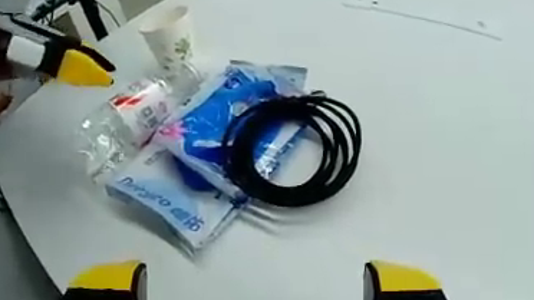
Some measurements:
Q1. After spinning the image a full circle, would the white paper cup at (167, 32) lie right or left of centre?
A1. Left.

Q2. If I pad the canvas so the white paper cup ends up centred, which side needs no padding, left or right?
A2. Right.

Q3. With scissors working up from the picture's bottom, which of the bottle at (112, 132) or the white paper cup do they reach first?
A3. The bottle.

